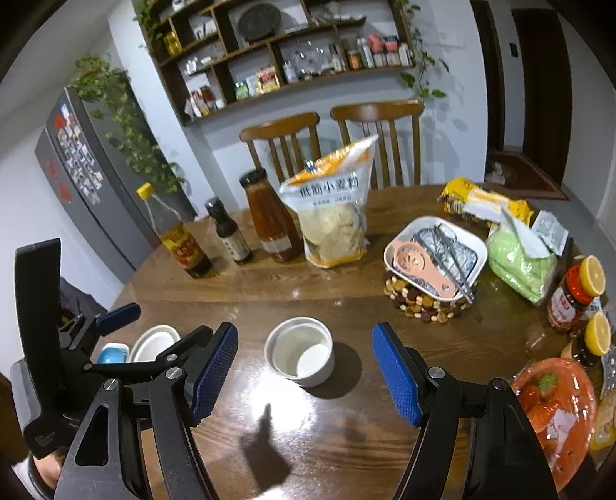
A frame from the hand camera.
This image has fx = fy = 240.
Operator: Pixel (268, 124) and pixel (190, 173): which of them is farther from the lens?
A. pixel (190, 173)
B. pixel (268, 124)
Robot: A.
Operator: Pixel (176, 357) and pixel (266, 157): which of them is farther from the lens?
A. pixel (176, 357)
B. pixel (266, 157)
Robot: B.
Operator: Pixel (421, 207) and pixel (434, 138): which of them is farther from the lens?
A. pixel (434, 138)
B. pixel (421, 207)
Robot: A.
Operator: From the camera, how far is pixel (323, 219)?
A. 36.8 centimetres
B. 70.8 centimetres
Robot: A.
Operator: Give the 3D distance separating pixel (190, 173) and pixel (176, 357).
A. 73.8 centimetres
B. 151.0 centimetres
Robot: B.
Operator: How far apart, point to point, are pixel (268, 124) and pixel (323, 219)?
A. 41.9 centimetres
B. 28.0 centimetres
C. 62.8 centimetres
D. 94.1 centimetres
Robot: D.
